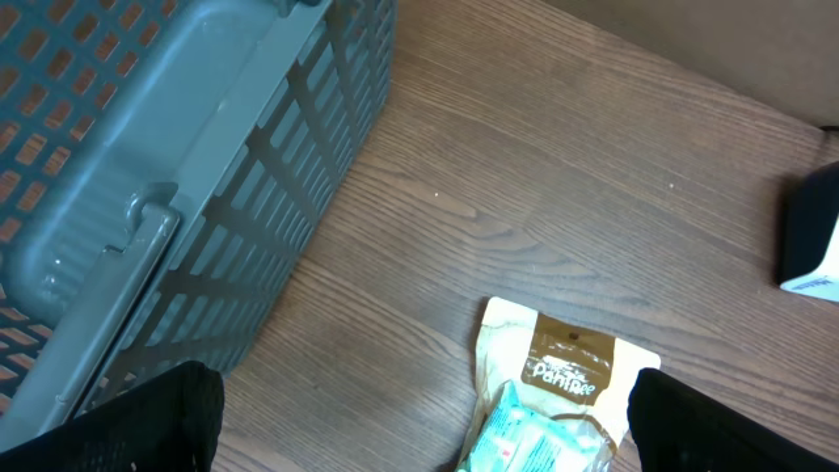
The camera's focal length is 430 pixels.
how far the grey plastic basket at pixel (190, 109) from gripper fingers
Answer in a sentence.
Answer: It measures 43.7 cm.
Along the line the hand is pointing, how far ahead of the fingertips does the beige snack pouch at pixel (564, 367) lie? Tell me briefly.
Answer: About 20.0 cm.
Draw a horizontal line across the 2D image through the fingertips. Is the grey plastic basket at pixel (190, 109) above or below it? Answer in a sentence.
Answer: The grey plastic basket at pixel (190, 109) appears above the fingertips in the 2D image.
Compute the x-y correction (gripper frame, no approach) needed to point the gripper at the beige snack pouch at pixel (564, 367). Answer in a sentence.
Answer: You'd move 12.0 cm to the right and 18.2 cm down.
